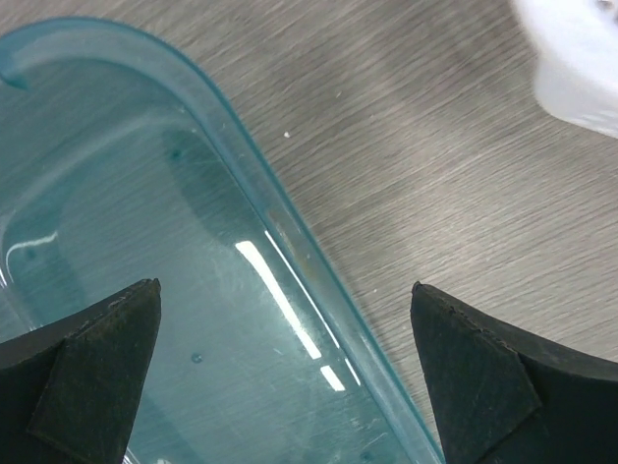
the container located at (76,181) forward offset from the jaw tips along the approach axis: 11.9 centimetres
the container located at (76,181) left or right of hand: left
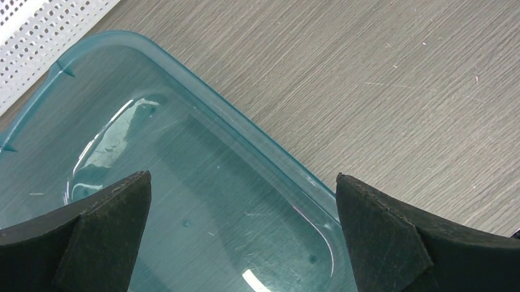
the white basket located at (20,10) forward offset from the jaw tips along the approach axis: 19.8 centimetres
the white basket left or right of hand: left
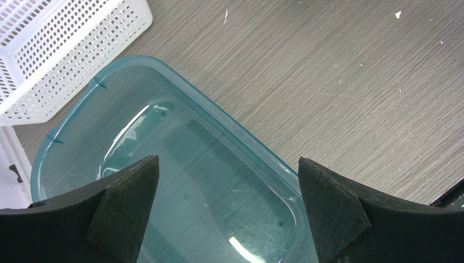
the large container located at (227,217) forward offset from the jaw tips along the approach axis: 3.6 centimetres
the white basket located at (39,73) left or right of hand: left
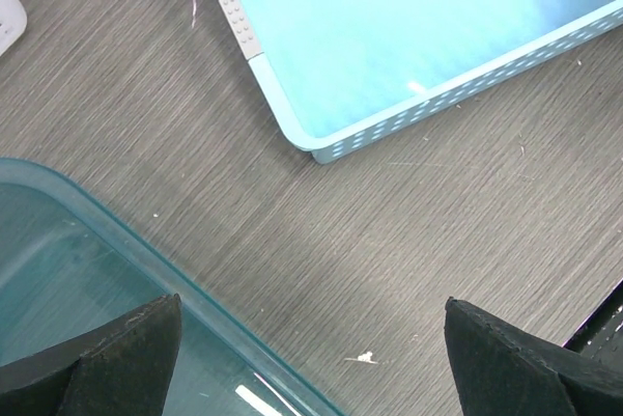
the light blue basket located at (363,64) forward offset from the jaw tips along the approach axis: 23.9 centimetres
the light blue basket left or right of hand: right
